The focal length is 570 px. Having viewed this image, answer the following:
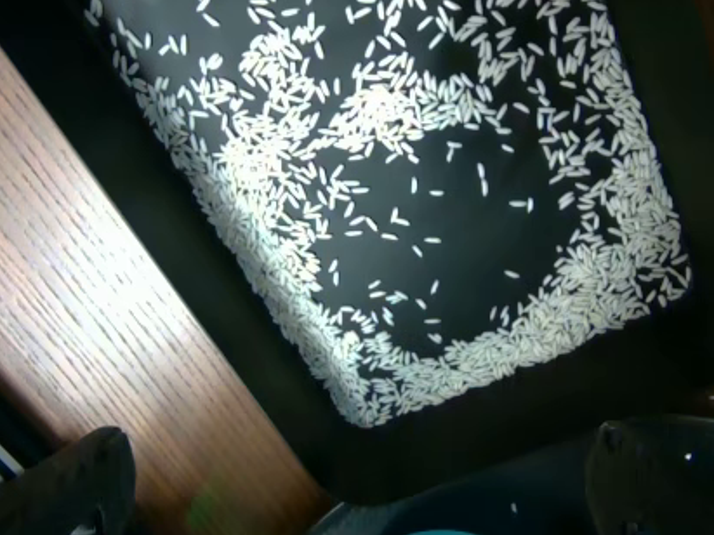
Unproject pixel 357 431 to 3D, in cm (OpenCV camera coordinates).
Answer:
(0.0, 7.7, 26.5)

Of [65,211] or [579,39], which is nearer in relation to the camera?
[579,39]

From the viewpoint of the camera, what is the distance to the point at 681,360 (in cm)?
22.2

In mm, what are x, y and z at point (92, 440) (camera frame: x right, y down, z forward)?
(-40, 26, 86)

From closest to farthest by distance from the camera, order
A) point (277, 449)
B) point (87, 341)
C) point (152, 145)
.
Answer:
point (152, 145) < point (87, 341) < point (277, 449)

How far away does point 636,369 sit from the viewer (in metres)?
0.230

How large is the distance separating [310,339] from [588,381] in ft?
0.394

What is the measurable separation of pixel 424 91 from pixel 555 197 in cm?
6.6

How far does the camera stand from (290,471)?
290mm

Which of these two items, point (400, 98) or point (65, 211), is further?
point (65, 211)

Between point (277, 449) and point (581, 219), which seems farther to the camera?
point (277, 449)

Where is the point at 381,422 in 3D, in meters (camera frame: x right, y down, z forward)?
(0.011, 0.072, 0.265)

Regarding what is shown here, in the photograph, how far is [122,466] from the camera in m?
0.095

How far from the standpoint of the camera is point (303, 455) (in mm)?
237

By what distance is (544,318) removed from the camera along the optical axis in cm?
24.1

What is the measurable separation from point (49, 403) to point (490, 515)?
0.738 feet

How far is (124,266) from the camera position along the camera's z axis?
0.245 metres

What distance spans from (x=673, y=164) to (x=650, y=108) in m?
0.024

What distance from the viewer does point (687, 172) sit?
20.6 centimetres

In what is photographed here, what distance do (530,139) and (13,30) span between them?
179 mm

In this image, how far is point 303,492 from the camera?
0.296 m

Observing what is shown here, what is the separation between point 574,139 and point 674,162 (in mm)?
39

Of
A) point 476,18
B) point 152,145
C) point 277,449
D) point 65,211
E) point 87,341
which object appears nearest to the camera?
point 476,18
